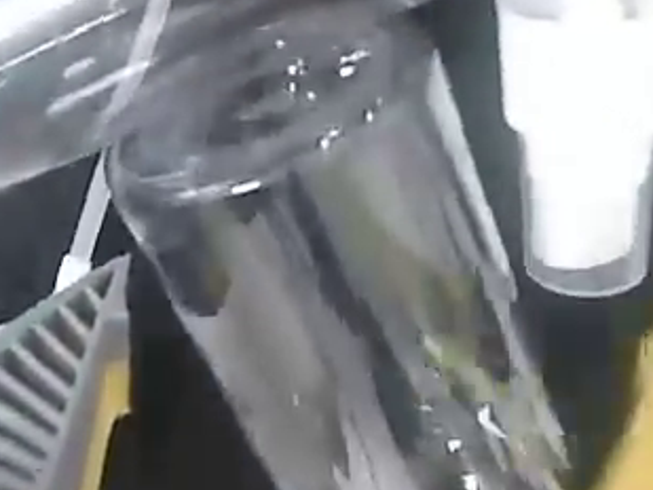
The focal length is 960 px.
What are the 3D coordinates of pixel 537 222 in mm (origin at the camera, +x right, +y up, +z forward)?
(31, 3, 145)

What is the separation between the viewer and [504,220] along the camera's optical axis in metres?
0.154

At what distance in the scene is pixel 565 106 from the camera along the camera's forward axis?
129 millimetres

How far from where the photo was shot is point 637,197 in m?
0.142

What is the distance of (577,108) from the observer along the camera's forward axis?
12.9cm

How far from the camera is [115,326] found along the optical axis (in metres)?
0.119

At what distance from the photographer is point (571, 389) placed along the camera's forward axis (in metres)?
0.170

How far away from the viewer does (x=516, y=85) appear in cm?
13.2

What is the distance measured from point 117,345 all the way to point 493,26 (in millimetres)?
69

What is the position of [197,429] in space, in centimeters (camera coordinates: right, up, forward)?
(-2.2, -3.1, 16.6)

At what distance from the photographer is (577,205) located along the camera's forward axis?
139 mm

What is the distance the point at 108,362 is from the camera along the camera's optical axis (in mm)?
114

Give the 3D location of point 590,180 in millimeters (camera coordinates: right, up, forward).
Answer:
(37, 9, 137)
